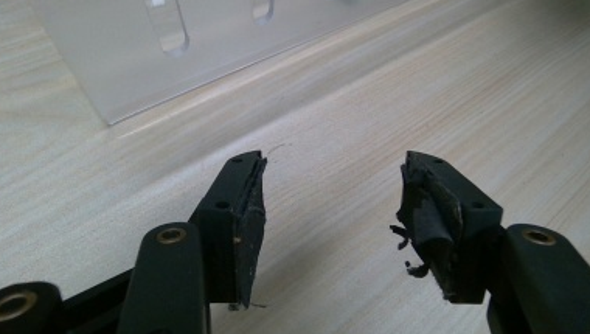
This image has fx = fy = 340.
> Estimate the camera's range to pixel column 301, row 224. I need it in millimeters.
Approximately 139 millimeters.
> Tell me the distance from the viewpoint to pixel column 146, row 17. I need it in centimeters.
Its depth is about 11.1 centimeters.
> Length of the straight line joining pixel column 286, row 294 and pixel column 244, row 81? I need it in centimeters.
About 9.9 centimeters, straight-line.
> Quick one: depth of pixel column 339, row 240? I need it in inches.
Approximately 5.4 inches.
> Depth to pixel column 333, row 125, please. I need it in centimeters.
16.2 centimeters, roughly.
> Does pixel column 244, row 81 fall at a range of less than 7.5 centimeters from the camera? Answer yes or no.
No.
